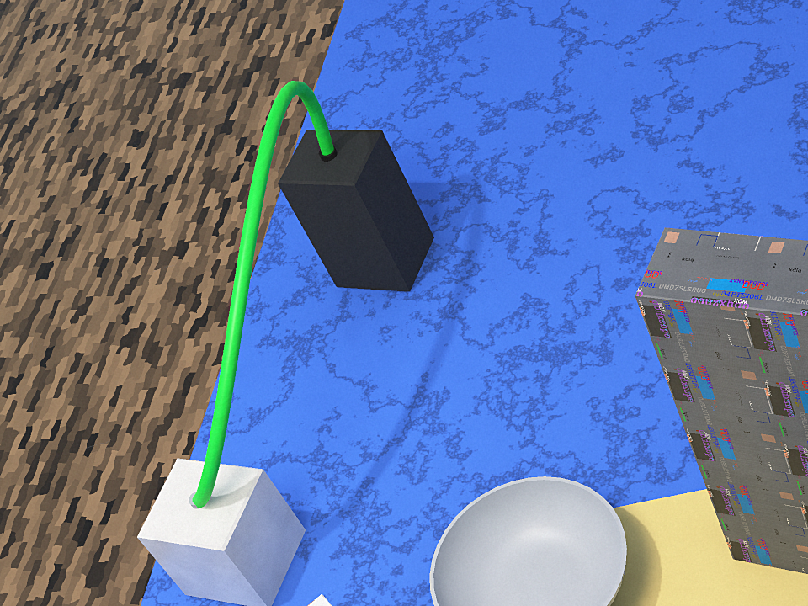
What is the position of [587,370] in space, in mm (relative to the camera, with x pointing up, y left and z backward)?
(-54, -147, -1309)

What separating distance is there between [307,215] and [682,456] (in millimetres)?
389

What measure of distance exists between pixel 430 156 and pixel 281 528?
1.429 feet

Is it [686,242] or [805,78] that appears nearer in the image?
[686,242]

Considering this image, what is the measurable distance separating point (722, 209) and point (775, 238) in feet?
1.443

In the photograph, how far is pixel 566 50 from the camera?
1579mm

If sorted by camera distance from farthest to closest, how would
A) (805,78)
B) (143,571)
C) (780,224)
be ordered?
(143,571), (805,78), (780,224)

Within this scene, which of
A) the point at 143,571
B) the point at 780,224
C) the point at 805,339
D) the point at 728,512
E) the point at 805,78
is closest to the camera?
the point at 805,339

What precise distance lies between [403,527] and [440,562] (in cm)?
8.3

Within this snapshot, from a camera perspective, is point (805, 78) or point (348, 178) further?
point (805, 78)

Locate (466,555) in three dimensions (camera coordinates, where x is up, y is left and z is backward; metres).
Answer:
(-0.186, -0.046, -1.208)

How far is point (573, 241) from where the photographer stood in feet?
4.620

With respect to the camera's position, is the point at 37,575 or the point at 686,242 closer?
the point at 686,242

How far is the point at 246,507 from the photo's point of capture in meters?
1.222

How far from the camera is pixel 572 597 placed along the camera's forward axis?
46.03 inches

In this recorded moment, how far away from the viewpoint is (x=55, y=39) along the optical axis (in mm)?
3499

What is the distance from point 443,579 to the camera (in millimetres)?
1188

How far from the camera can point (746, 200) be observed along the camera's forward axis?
1369mm

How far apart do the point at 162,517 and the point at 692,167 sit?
0.546 metres

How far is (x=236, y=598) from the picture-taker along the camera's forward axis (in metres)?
1.264

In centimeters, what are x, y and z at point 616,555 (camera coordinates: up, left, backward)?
(-17.9, -15.1, -115.9)

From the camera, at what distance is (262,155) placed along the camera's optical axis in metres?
1.215

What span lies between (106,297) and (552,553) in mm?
1808
